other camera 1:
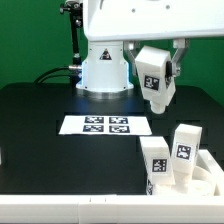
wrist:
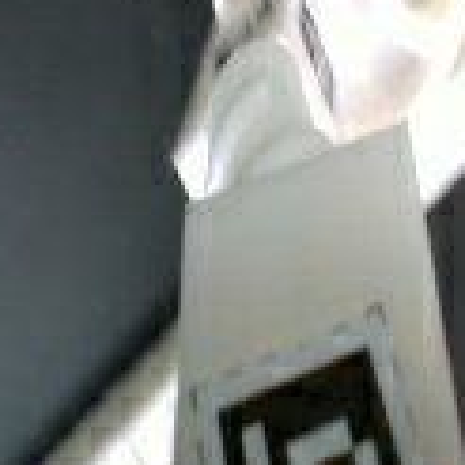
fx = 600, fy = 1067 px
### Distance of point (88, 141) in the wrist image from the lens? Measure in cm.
It's about 25.5 cm away.

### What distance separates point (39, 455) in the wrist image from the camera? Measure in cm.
I'd say 28.5 cm.

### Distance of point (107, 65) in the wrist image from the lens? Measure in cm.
The depth is 24.8 cm.

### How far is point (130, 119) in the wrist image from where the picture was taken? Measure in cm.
Depth: 25.3 cm.

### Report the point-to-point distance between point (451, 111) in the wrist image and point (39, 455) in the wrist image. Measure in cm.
Looks like 20.3 cm.

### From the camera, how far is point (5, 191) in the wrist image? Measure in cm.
Looks like 25.8 cm.

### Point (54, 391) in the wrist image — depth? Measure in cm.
The depth is 27.8 cm.

